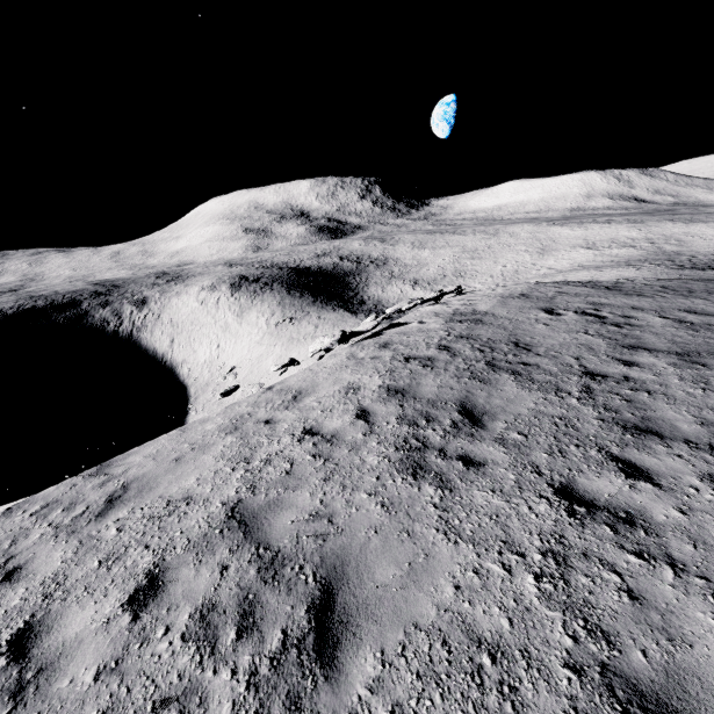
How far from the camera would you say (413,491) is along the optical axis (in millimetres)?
4765

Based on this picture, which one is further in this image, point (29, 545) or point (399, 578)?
point (29, 545)

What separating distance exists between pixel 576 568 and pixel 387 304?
2764 inches

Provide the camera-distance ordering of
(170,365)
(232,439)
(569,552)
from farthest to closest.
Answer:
(170,365) → (232,439) → (569,552)

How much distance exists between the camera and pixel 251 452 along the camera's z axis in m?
6.38

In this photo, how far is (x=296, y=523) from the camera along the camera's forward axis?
447 cm

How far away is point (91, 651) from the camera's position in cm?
326

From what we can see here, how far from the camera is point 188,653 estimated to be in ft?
10.4

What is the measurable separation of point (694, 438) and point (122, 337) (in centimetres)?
8253

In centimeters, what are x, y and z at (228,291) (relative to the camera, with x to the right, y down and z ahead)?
(-2637, -1321, 7666)

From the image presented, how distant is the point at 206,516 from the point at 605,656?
4.35 m

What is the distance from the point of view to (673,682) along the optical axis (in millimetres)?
2568

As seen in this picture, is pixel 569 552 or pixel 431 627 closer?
pixel 431 627

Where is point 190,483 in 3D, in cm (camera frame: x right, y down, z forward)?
(-253, 194, 568)

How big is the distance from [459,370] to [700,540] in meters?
5.20

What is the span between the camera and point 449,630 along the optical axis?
308cm

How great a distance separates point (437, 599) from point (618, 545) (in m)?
1.95

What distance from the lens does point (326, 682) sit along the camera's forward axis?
9.27 feet

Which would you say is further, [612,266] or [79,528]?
[612,266]

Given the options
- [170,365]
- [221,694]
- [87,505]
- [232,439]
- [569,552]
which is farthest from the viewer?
[170,365]

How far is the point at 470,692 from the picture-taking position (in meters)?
2.65

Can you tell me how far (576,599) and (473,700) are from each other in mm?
1289

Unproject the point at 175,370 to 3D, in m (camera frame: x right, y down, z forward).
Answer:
(-31.92, 2.54, 65.93)
